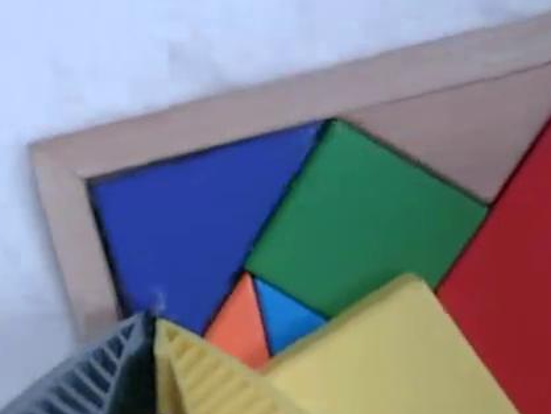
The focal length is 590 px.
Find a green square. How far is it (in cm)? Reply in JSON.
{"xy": [367, 215], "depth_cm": 11.7}
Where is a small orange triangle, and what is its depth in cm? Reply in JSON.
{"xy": [230, 323], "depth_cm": 12.2}
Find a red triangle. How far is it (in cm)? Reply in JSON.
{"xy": [545, 256], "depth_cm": 11.7}
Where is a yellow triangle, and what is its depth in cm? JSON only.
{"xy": [440, 401], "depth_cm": 11.2}
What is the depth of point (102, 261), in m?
0.124
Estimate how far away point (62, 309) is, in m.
0.133
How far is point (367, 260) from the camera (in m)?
0.118
